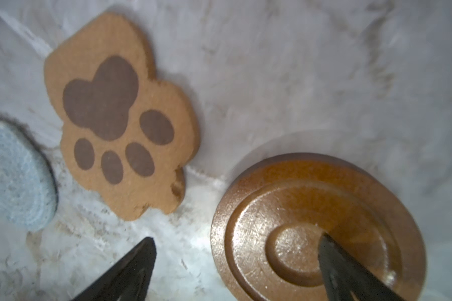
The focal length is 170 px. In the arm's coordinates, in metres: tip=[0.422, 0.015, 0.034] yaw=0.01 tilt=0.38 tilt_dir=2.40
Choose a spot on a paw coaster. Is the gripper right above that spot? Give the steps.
Paw coaster: pixel (120, 111)
Where the gripper would land: (239, 235)
Error right in the picture: about -0.080 m
Error up in the picture: about 0.069 m
Picture right, in the arm's axes = (cos(yaw), sin(yaw)) = (cos(0.01), sin(0.01)) = (1.000, 0.010)
Picture up, in the arm's axes = (-sin(yaw), cos(yaw)) = (-0.010, 1.000)
Move = error right * picture right + error up * picture up = -0.080 * (1.000, 0.010) + 0.069 * (-0.010, 1.000) = (-0.081, 0.068) m
Target = tip + move = (0.422, 0.015) + (-0.081, 0.068) = (0.341, 0.083) m
Distance to move = sqrt((-0.081)^2 + 0.068^2) = 0.106 m
Lined up (within 0.02 m)? 0.106 >= 0.02, so no
